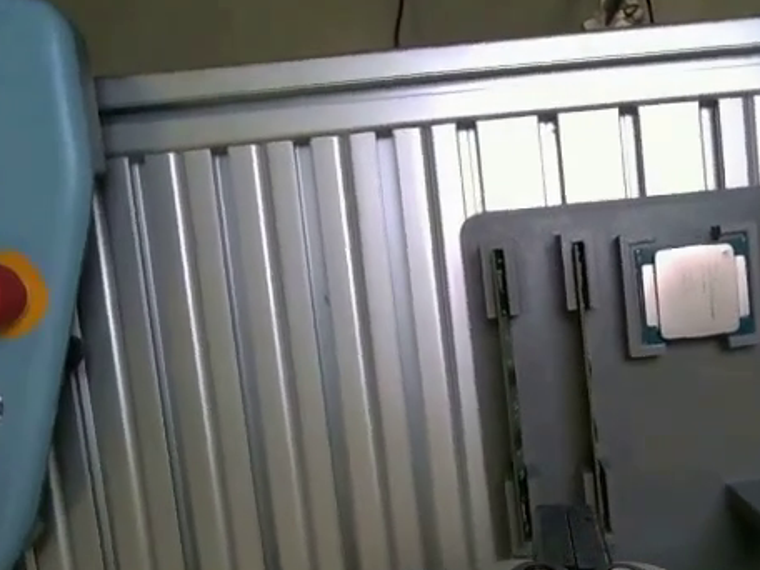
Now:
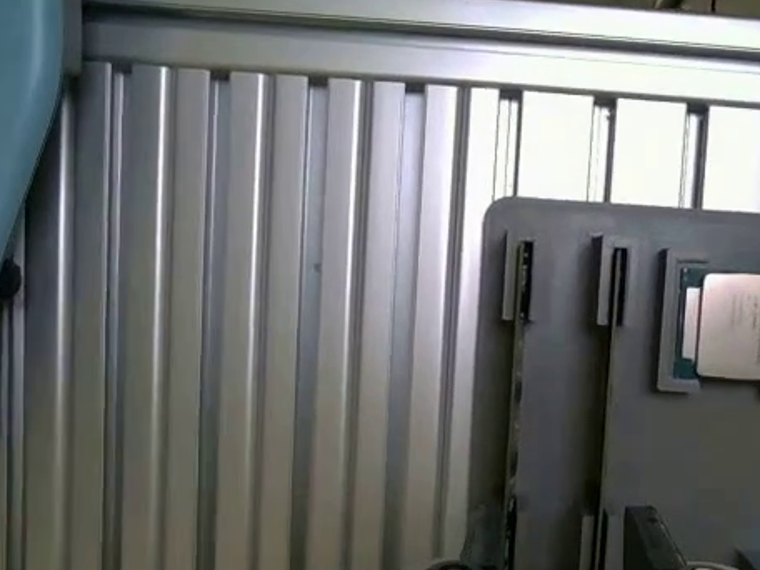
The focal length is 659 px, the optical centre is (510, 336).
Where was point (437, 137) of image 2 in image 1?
[409, 173]
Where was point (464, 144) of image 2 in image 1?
[433, 175]
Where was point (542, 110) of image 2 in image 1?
[495, 134]
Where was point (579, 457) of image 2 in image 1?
[574, 425]
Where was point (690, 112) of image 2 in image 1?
[623, 113]
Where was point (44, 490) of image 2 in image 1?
[128, 526]
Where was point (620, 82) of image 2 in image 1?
[558, 99]
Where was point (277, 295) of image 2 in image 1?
[296, 329]
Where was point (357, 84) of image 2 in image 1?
[335, 139]
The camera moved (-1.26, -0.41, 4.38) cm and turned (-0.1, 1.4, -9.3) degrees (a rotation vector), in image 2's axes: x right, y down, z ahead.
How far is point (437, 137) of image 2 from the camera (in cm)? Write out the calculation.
Same point in image 1: (409, 173)
Lens distortion: small
Without the rotation = (409, 173) rotated by (0.1, -1.4, 9.3) degrees = (420, 156)
Shift in y = 156 - 137 = 19 px
Pixels from centre = 156 - 336 = -180 px
Depth = (focal length × move down - pixels from centre × move ahead) / shift = (659 × (-0.41) - (-180) × 4.38) / 19 = (-270.19 - (-788.4)) / 19 = 518.21 / 19 = 27.3 cm
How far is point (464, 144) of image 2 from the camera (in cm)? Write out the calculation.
Same point in image 1: (433, 175)
Lens distortion: small
Without the rotation = (433, 175) rotated by (0.1, -1.4, 9.3) degrees = (444, 162)
Shift in x = 444 - 464 = -20 px
Pixels from centre = 444 - 510 = -66 px
Depth = (focal length × move right - pixels from centre × move ahead) / shift = (659 × (-1.26) - (-66) × 4.38) / (-20) = (-830.34 - (-289.08)) / (-20) = -541.26 / (-20) = 27.1 cm
